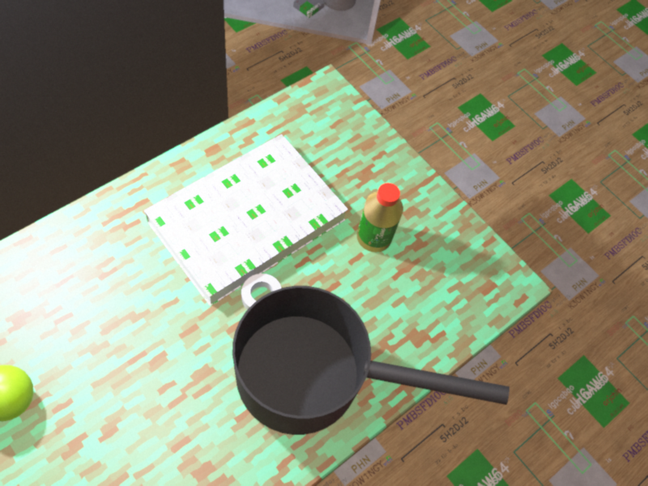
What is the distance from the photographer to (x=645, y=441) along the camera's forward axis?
5.361ft

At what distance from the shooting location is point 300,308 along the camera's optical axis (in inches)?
36.73

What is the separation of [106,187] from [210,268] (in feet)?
0.728

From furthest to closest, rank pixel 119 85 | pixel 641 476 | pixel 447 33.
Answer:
pixel 447 33, pixel 641 476, pixel 119 85

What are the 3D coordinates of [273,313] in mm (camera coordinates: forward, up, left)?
(927, -94, 68)

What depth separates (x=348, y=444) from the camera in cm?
88.5

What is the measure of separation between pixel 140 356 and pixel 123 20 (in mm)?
695

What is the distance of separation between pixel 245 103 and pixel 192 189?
1049 millimetres

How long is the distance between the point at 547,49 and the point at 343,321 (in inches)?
65.03

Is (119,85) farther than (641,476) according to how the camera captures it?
No

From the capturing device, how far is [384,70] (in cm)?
211.3

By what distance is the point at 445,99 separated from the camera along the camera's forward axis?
6.830ft

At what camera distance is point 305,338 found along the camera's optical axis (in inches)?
37.12

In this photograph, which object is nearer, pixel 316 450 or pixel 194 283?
pixel 316 450

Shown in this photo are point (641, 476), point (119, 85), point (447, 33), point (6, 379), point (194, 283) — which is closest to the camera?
point (6, 379)

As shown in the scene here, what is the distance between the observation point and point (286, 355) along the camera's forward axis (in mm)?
929

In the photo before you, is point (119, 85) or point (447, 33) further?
point (447, 33)

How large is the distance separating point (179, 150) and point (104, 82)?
0.413m

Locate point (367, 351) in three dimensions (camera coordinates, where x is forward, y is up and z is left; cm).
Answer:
(85.5, -13.4, -5.4)

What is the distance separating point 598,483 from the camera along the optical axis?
1576 mm

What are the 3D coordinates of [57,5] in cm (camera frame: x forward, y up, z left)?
(117.1, 40.4, 45.3)

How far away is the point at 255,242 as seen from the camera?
3.196 feet

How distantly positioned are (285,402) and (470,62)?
5.144 ft
